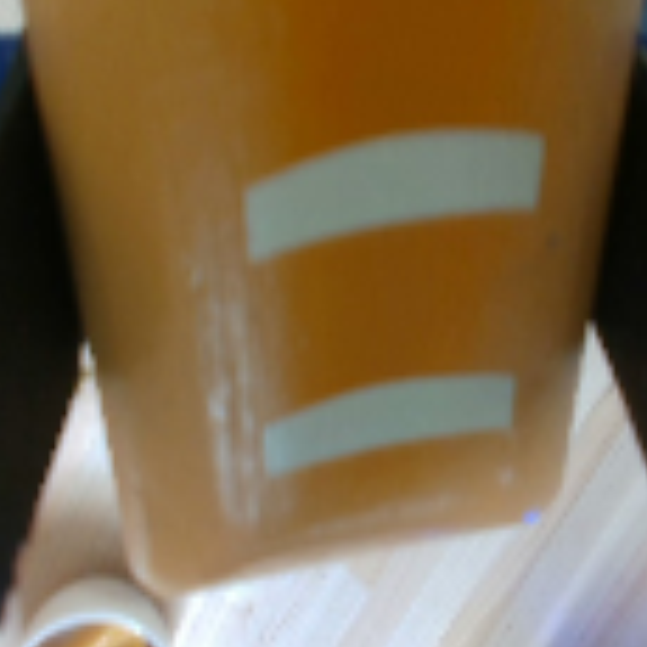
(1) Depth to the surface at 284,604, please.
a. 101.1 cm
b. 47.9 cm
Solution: b.
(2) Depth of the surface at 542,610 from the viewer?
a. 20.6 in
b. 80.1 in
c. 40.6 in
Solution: a.
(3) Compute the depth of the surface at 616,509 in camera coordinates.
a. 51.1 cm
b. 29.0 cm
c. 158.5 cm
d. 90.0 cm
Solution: a.
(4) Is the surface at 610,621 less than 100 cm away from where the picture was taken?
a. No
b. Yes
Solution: b.
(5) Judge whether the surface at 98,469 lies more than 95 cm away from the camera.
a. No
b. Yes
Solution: a.
